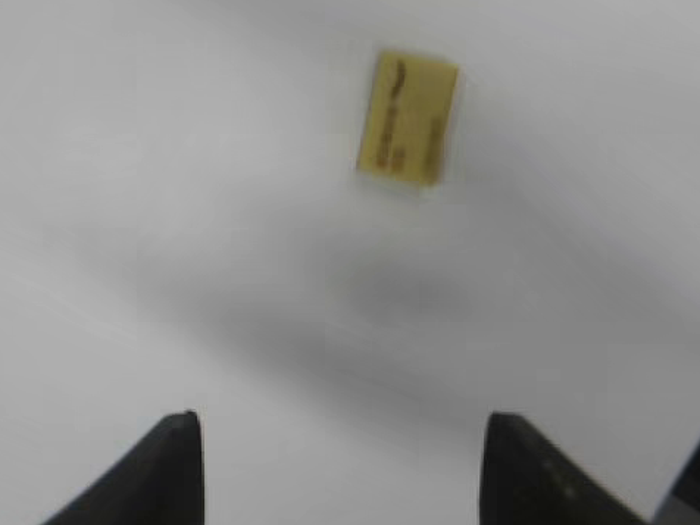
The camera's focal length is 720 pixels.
pointing at the yellow eraser: required horizontal and vertical move
A. 1 inch to the left / 2 inches up B. 1 inch to the right / 2 inches up C. 1 inch to the right / 2 inches down D. 1 inch to the left / 2 inches down
B.

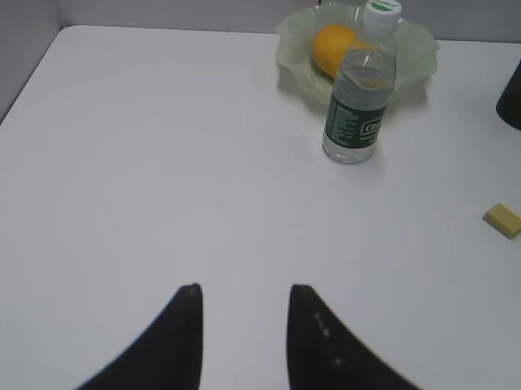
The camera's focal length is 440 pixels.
pointing at the bottle cap: required horizontal and vertical move
A. 5 inches to the right / 3 inches down B. 5 inches to the right / 3 inches up C. 5 inches to the left / 3 inches down D. 5 inches to the left / 3 inches up
B.

